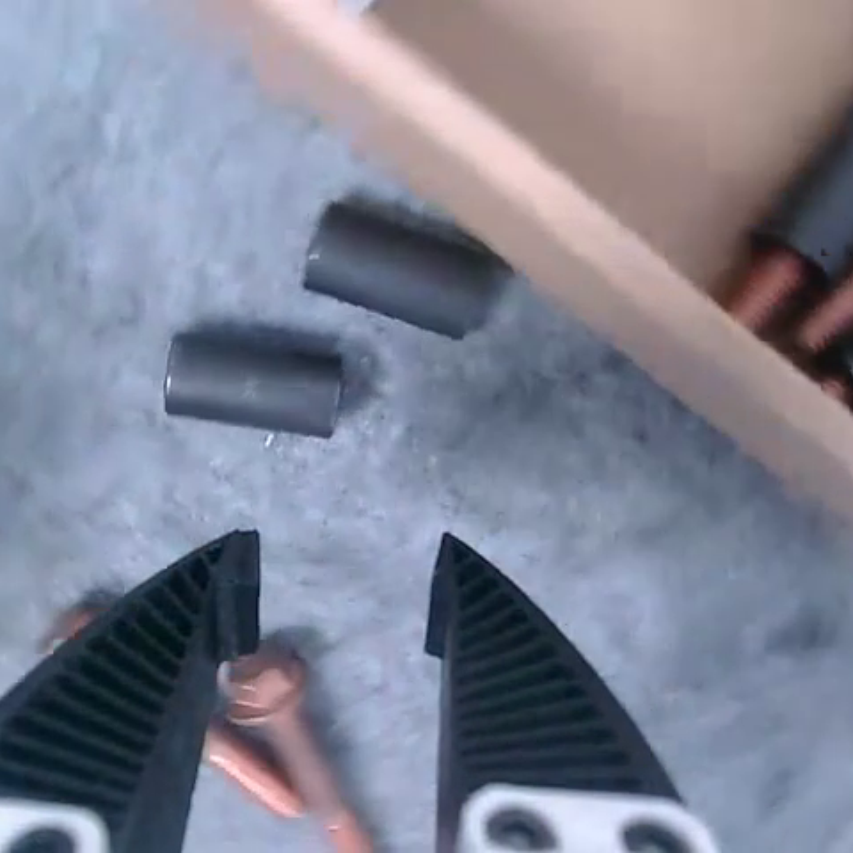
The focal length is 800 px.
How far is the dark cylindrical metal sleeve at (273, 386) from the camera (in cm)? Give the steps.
Actual size ≈ 3.4 cm
Opposite edges: (168, 369), (340, 397)
Size in pixels = √((340 − 168)² + (397 − 369)²) = 174 px
Depth = focal length × actual size ÷ size in pixels = 800 × 3.4 ÷ 174 = 15.6 cm
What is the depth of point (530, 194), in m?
0.100
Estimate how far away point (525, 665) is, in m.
0.097
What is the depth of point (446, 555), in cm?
12.2
